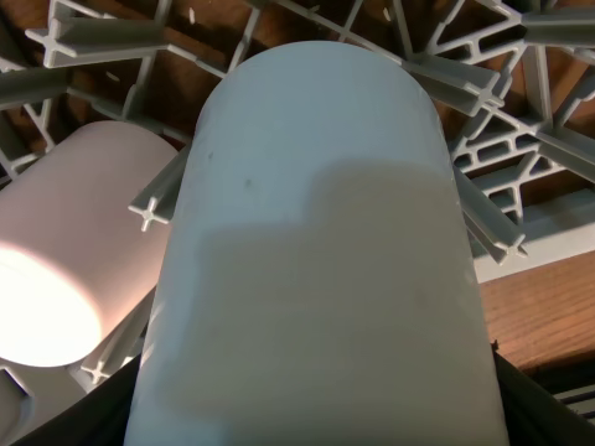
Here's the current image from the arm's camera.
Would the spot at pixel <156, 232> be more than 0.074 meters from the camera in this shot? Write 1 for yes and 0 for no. 1
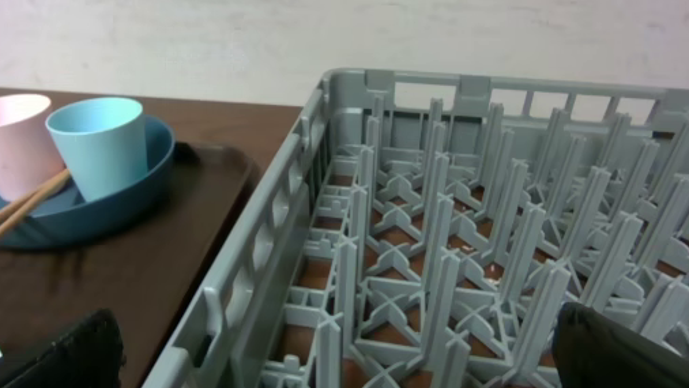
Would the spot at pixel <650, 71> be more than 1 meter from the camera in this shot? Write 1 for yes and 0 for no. 0
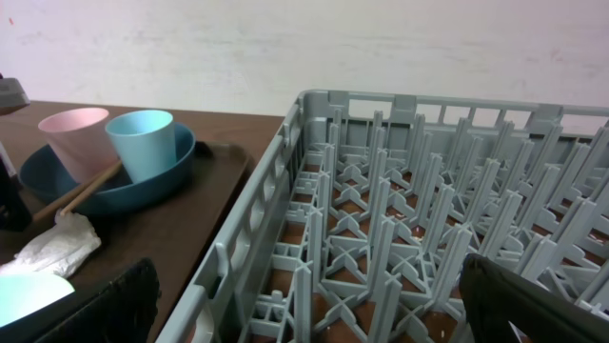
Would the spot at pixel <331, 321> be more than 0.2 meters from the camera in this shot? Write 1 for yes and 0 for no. 1
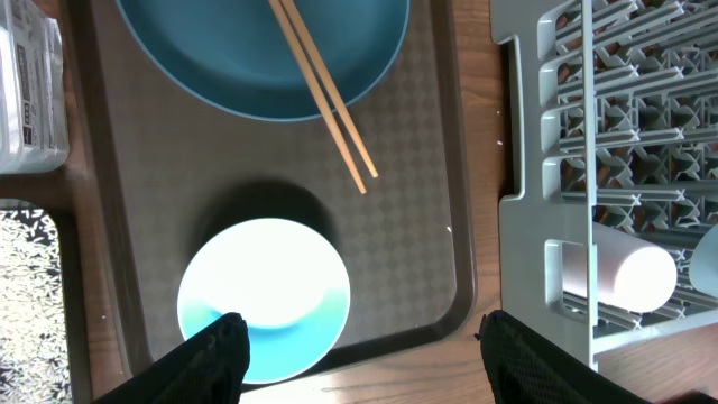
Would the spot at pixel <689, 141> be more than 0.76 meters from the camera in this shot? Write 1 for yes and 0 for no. 0
